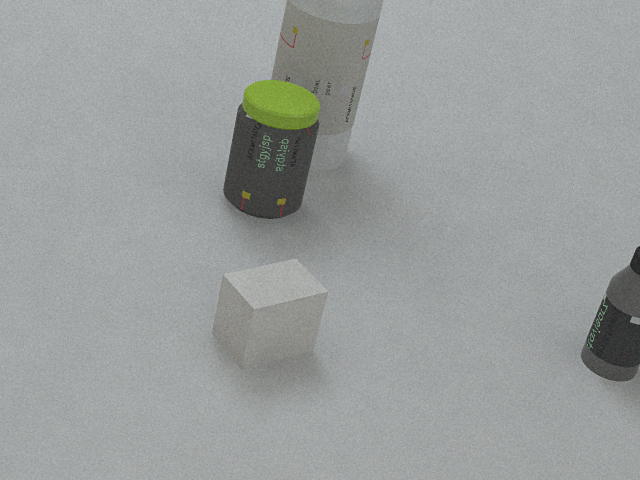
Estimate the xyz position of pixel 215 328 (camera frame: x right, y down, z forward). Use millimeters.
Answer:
(-79, 67, 876)

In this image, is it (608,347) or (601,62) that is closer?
(608,347)

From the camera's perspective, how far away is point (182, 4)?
4.605 ft

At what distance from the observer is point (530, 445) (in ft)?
2.784

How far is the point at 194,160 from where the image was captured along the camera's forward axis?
3.597 feet

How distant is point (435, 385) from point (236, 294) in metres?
0.171

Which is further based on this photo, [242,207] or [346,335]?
[242,207]

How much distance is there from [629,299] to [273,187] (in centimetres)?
31.6

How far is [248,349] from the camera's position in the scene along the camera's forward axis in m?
0.846

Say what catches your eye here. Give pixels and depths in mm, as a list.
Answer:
- jar (272, 149): 990 mm

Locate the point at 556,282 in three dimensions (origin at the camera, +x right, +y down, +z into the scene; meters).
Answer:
(0.213, 0.038, 1.044)

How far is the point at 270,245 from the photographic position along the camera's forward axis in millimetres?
1001

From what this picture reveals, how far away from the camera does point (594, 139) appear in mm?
1318

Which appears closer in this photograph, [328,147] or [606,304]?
[606,304]

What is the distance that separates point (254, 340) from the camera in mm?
844

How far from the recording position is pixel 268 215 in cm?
102.7

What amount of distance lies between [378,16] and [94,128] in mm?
290

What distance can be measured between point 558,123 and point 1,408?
784 mm
